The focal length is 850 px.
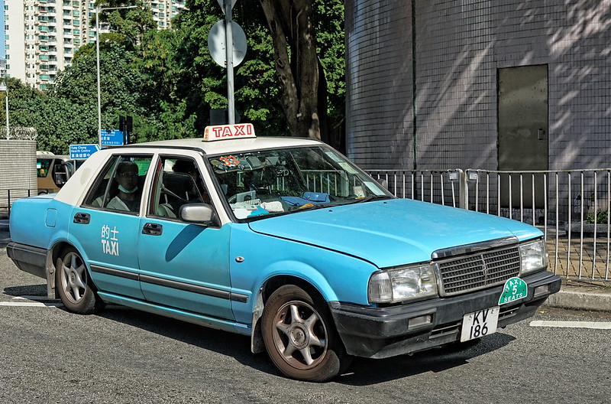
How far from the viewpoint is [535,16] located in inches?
510

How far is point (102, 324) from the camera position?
721 centimetres

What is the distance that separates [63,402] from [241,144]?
8.10ft

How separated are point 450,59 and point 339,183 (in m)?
7.98

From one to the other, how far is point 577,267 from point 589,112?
15.0 feet

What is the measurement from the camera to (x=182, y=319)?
248 inches

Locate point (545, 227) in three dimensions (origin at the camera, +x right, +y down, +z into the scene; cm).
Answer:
(237, 25, 839)

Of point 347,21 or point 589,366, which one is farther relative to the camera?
point 347,21

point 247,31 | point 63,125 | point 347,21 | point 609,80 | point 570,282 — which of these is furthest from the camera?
point 63,125

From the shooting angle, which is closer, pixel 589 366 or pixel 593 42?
pixel 589 366

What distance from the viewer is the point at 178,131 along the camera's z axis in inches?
1779

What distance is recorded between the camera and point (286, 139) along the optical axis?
6.86 meters

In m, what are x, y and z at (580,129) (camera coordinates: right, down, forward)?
(4.11, -1.08, 12.69)

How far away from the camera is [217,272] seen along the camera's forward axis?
5.82 metres

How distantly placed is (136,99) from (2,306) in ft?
153

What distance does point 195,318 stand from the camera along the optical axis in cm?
614

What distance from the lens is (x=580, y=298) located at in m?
7.56

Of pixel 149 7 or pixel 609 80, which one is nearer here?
pixel 609 80

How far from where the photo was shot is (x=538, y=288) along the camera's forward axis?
18.2 feet

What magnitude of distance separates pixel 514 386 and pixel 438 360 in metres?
0.75

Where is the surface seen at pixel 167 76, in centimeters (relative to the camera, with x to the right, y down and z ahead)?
(-835, -761, 5144)

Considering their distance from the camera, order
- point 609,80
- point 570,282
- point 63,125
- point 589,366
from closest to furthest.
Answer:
1. point 589,366
2. point 570,282
3. point 609,80
4. point 63,125

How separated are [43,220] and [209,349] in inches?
94.2
